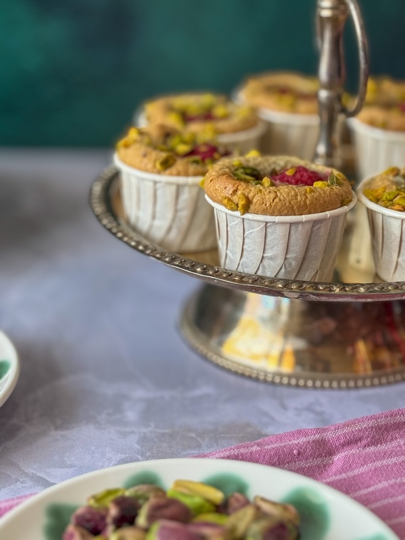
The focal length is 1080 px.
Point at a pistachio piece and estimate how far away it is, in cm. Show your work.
Position in the image: (200, 490)
Endpoints: (173, 482), (224, 497)
Size in the image = √((224 - 173)² + (497 - 482)²) = 53 px
Actual size ≈ 1.9 cm
Distance from the camera = focal length × actual size / size in the image = 1080 × 1.9 / 53 = 38.7 cm
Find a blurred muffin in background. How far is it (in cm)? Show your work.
Position in the image: (206, 118)
Endpoints: (143, 104), (264, 130)
Size in the image = √((264 - 143)² + (130 - 104)²) = 124 px
Actual size ≈ 6.8 cm
Distance from the camera = focal length × actual size / size in the image = 1080 × 6.8 / 124 = 59.2 cm
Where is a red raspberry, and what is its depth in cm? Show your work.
Position in the image: (298, 177)
Endpoints: (271, 177), (327, 176)
Size in the image = √((327 - 271)² + (177 - 176)²) = 56 px
Actual size ≈ 2.4 cm
Distance from the camera = focal length × actual size / size in the image = 1080 × 2.4 / 56 = 46.3 cm
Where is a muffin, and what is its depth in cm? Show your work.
Position in the image: (279, 215)
Endpoints: (202, 184), (341, 238)
Size in the image = √((341 - 202)² + (238 - 184)²) = 149 px
Actual size ≈ 6.3 cm
Distance from the camera = focal length × actual size / size in the image = 1080 × 6.3 / 149 = 45.7 cm
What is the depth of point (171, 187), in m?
0.491
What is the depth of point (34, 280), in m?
0.598
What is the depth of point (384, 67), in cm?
73.7
